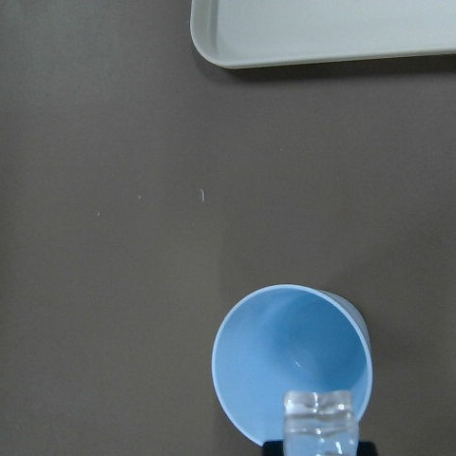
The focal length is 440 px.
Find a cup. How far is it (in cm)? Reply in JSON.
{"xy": [291, 337], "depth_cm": 27.4}
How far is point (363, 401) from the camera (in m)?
0.190
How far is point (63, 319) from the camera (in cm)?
34.3
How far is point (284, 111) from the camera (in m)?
0.300
